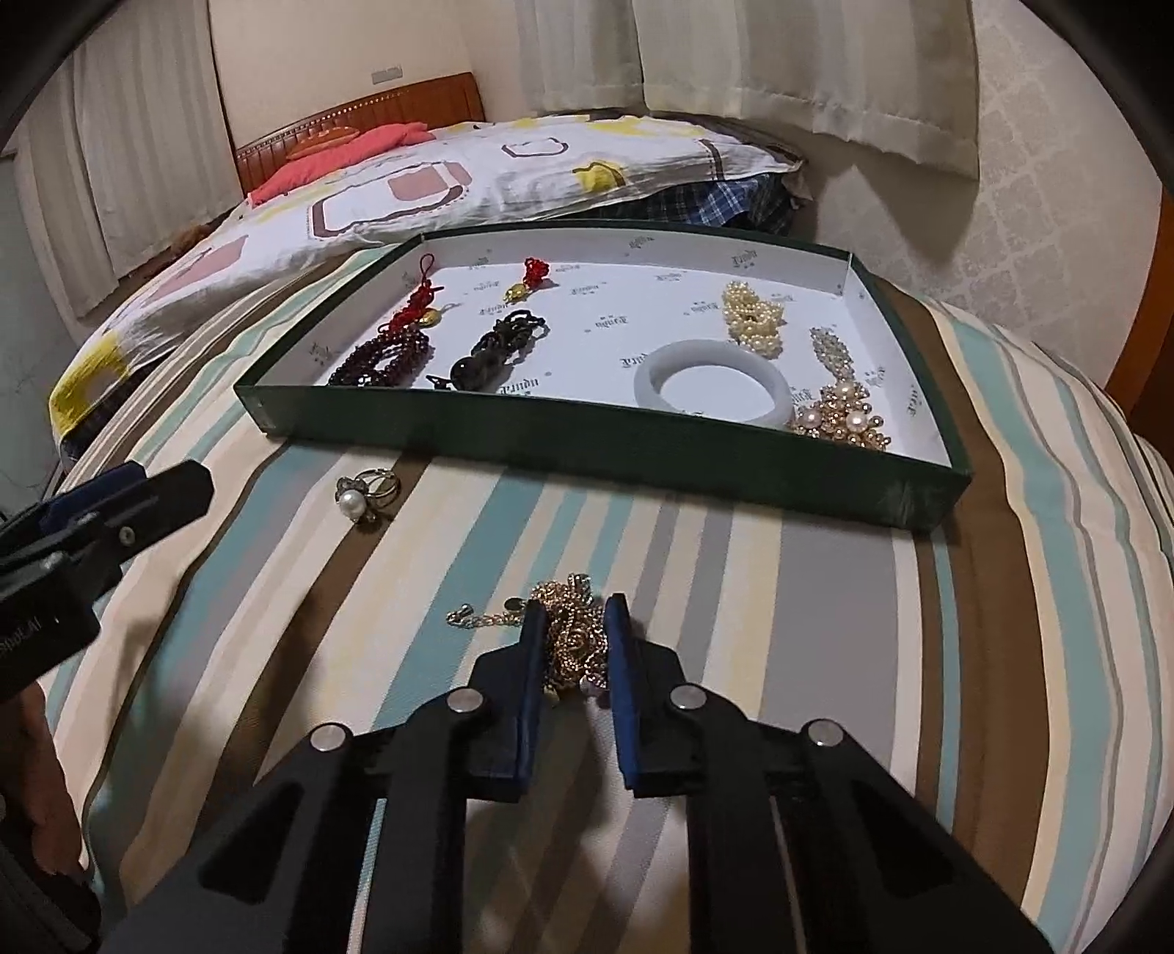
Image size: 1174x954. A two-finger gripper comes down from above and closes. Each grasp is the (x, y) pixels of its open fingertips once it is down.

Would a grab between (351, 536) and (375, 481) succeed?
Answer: Yes

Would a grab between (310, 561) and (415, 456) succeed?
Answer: No

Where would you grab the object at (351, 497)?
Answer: [[321, 485], [409, 530]]

